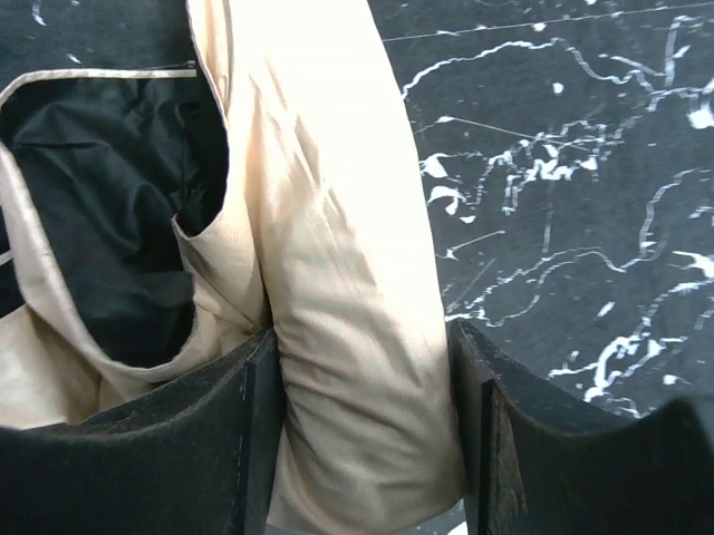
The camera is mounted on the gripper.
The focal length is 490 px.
Prompt: Is the spot at pixel column 556, row 436 set back farther from the camera than the spot at pixel column 337, row 392?
Response: No.

Prompt: Work out how far the folded tan canopy @ column 346, row 256 is from the camera's viewpoint.
Response: 11.7 cm.

Prompt: Depth estimate for the spot at pixel column 105, row 80, please.
Response: 14.3 cm.

Prompt: What's the camera's distance to the spot at pixel column 347, row 314?
Response: 11.8 cm.

